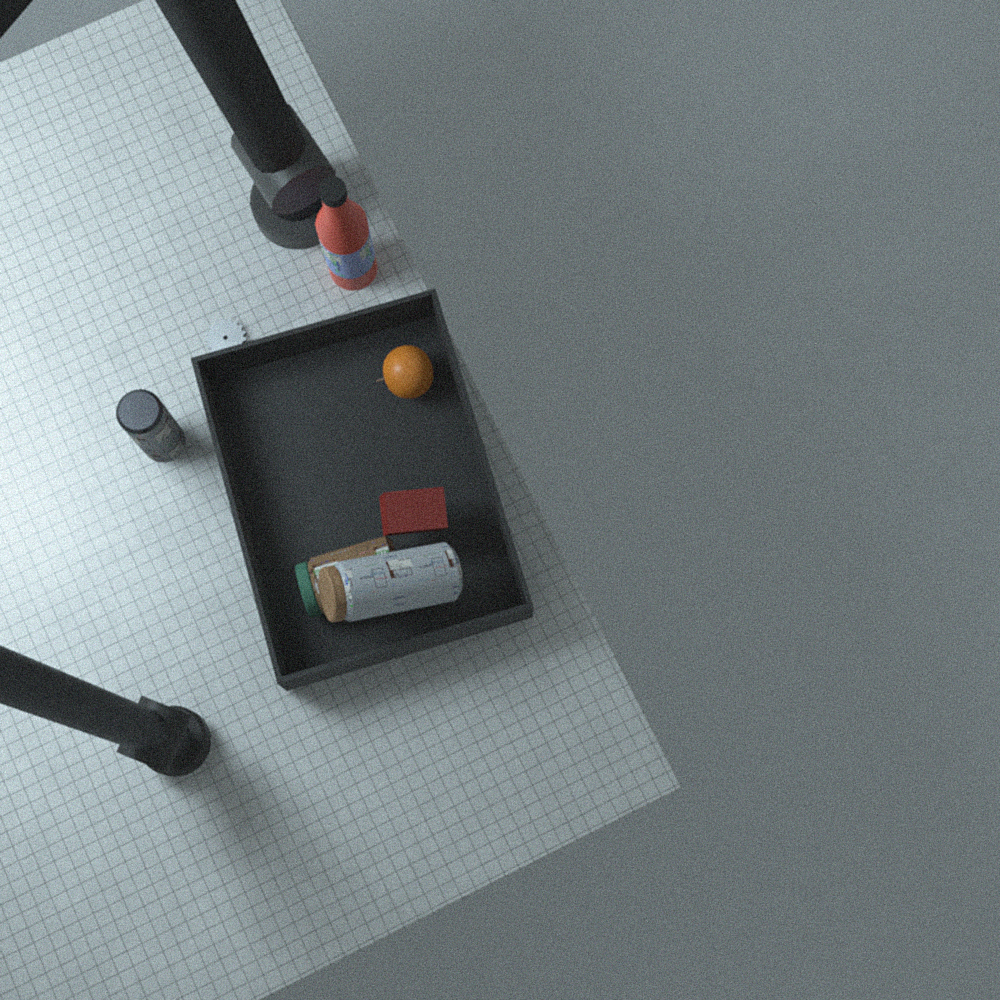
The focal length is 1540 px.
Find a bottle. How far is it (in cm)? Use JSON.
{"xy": [345, 237], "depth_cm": 176.3}
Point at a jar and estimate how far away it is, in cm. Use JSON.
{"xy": [390, 582], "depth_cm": 168.6}
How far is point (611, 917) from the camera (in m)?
2.478
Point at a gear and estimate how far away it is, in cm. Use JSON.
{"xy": [223, 333], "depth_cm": 189.0}
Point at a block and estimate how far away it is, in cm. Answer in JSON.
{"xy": [413, 511], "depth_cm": 173.9}
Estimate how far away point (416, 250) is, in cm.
274.5
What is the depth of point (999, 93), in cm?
280.7
